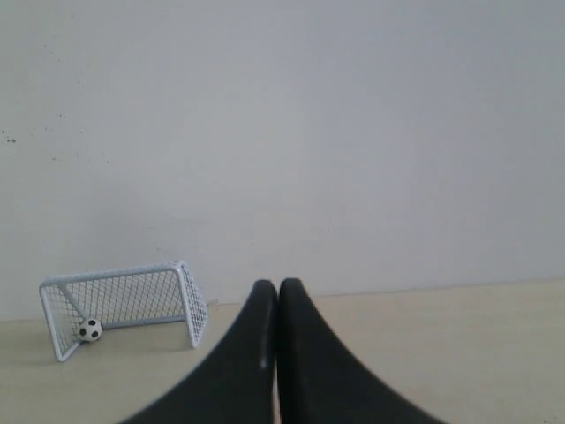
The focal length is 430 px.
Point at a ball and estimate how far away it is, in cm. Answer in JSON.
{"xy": [91, 327], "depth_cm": 67.6}
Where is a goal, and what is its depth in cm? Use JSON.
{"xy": [160, 293], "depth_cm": 70.2}
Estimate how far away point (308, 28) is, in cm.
60.1
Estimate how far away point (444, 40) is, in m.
0.588
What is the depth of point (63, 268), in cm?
74.7
